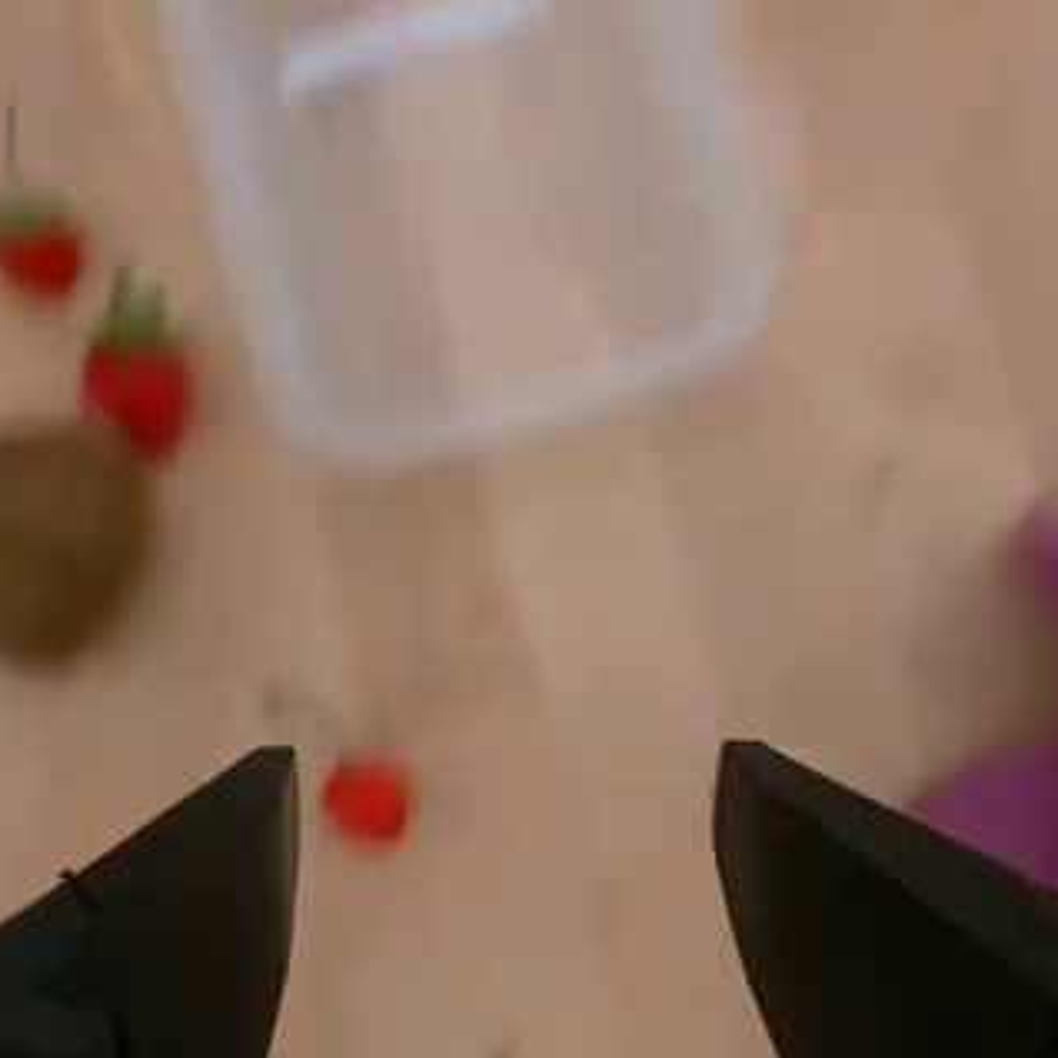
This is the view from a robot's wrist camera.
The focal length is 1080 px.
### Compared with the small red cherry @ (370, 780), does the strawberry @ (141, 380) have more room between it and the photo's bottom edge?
yes

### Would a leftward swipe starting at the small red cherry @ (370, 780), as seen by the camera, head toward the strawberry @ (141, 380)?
yes

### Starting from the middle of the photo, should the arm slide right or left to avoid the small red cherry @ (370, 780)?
right

